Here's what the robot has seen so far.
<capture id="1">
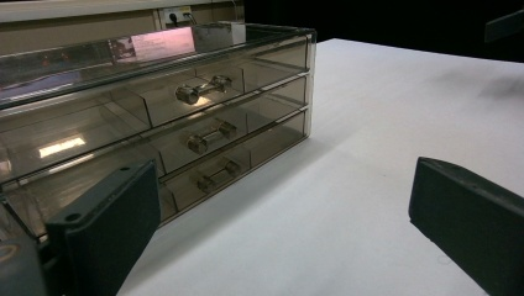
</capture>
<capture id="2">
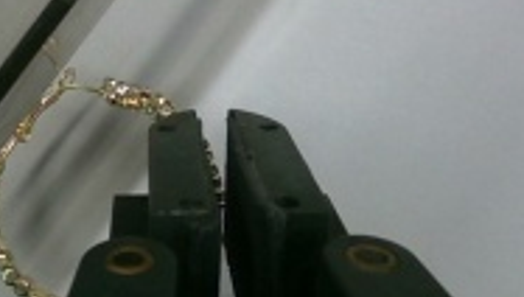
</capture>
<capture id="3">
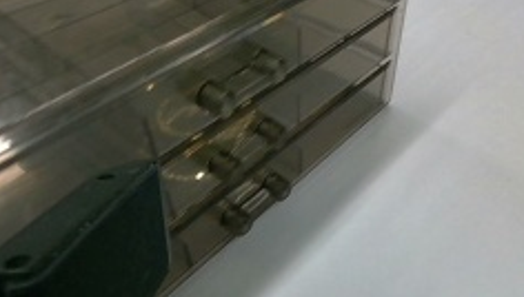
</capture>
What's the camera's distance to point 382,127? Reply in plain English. The depth is 276 mm.
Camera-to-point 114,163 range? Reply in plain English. 157 mm.
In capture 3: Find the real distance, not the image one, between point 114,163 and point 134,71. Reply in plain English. That's roughly 29 mm.
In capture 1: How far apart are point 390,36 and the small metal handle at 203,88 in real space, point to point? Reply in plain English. It comes to 767 mm.
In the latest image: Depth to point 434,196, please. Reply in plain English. Maybe 237 mm.
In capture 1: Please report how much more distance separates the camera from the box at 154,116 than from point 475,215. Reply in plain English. Close to 86 mm.
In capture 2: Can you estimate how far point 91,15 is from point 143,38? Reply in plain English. Close to 12 mm.
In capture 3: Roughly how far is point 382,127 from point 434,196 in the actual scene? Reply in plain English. ~56 mm
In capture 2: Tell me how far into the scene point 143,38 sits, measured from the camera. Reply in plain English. Roughly 124 mm.
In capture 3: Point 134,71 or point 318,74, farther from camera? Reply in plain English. The more distant is point 318,74.
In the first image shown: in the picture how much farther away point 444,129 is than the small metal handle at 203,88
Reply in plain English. That's about 121 mm.
